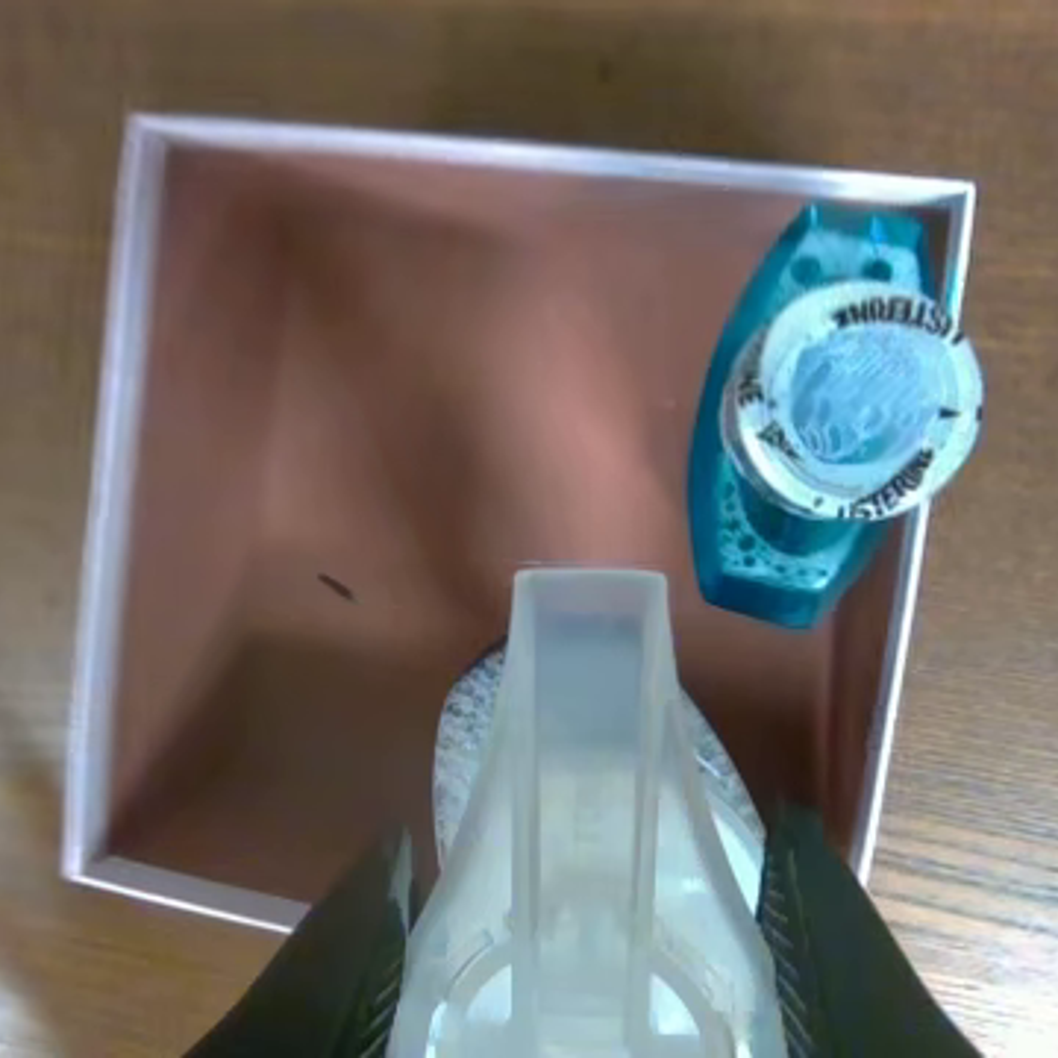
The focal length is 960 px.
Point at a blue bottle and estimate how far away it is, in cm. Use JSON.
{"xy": [844, 386], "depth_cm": 12.3}
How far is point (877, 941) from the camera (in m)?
0.068
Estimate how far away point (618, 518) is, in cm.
30.5
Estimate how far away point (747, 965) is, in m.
0.081
